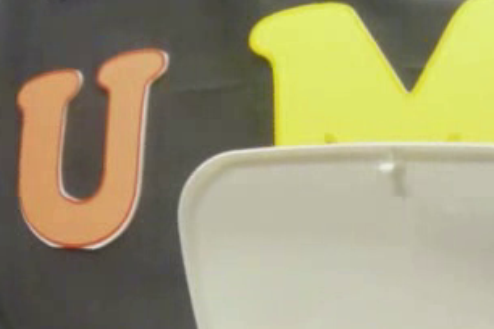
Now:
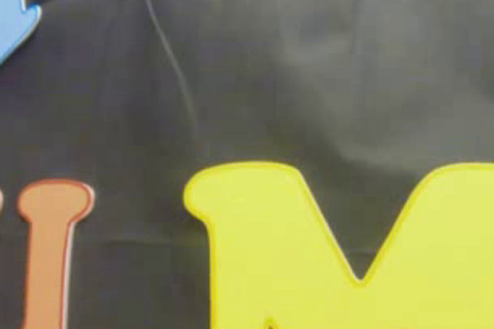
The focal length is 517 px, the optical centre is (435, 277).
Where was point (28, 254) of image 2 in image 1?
[107, 118]
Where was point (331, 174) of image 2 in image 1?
[380, 8]
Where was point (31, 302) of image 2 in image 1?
[109, 159]
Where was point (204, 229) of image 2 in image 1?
[268, 65]
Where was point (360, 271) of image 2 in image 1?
[410, 83]
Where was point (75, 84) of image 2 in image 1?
out of view
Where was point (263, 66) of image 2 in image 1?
out of view
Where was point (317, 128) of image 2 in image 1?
out of view
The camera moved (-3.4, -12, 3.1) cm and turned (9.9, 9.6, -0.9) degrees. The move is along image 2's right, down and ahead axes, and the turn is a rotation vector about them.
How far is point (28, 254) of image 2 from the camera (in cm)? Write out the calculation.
In image 1: (107, 118)
Lens distortion: too large to triangulate
Estimated depth ~ 46.8 cm
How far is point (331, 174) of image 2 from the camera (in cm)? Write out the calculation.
In image 1: (380, 8)
Lens distortion: too large to triangulate
Estimated depth ~ 46.4 cm
